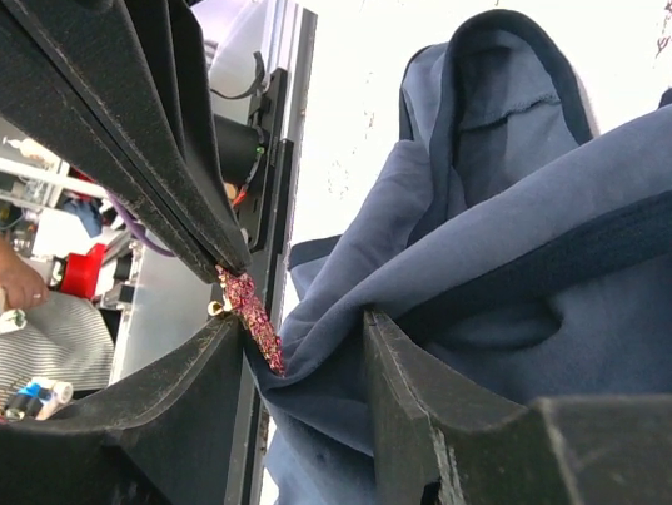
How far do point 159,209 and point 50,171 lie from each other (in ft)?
7.016

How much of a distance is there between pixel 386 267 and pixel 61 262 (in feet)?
3.683

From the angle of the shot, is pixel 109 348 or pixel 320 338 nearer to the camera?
pixel 320 338

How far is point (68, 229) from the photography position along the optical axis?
2241mm

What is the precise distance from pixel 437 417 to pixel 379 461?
0.174ft

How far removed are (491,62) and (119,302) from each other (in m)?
0.785

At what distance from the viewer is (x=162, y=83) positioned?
0.124 metres

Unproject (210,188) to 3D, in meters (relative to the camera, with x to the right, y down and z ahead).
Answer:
(-0.035, -0.018, 0.135)

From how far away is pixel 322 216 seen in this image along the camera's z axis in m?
0.390

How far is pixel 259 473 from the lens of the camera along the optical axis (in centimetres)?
39.1

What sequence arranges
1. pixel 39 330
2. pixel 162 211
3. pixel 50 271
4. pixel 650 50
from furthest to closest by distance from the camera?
pixel 50 271 > pixel 39 330 > pixel 650 50 > pixel 162 211

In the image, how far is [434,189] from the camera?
0.240 metres

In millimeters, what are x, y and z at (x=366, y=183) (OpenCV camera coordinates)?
(21, -49, 349)

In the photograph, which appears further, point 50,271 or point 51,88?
point 50,271

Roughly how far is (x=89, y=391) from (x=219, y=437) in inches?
39.32

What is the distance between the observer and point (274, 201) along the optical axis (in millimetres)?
454

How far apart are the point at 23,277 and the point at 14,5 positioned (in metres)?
1.029

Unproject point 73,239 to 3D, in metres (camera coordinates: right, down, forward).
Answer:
(-1.220, -0.058, 2.236)

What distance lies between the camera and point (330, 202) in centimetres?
38.3

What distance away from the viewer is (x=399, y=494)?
0.085 m

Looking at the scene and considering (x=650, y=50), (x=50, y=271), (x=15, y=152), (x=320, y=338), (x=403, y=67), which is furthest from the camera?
(x=15, y=152)

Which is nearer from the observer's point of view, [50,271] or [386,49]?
[386,49]

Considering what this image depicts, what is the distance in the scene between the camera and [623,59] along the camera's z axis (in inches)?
8.30
